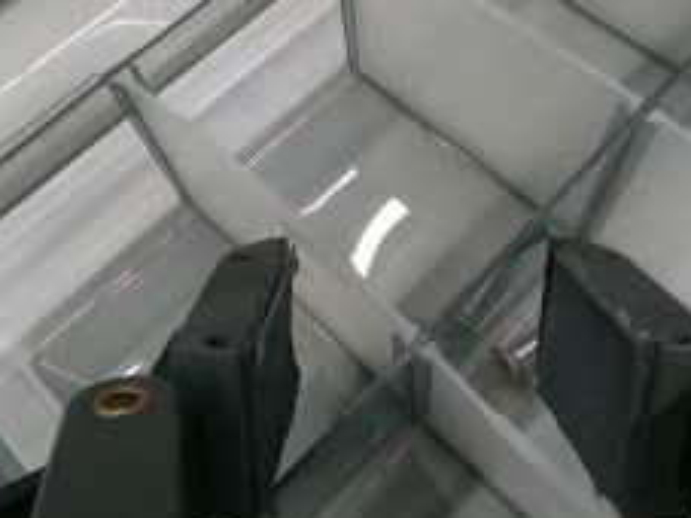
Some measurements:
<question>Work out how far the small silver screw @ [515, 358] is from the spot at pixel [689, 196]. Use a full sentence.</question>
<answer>Taking depth into account, the small silver screw @ [515, 358] and the spot at pixel [689, 196] are 4.1cm apart.</answer>
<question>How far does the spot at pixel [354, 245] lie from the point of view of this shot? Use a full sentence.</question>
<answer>The depth at the spot at pixel [354, 245] is 13.4cm.</answer>
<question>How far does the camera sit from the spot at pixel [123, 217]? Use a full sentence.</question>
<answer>The spot at pixel [123, 217] sits 14.2cm from the camera.</answer>
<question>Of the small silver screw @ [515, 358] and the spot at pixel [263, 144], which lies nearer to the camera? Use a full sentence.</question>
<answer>Comparing how far the small silver screw @ [515, 358] and the spot at pixel [263, 144] are from the camera, the nearer is the small silver screw @ [515, 358].</answer>
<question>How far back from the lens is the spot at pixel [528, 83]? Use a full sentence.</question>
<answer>In camera coordinates, the spot at pixel [528, 83] has a depth of 10.9cm.</answer>
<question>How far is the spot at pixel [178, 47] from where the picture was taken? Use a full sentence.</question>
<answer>The depth of the spot at pixel [178, 47] is 11.2cm.</answer>
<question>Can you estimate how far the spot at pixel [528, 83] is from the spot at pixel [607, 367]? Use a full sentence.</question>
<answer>The spot at pixel [528, 83] lies at a distance from the spot at pixel [607, 367] of about 5.5cm.</answer>
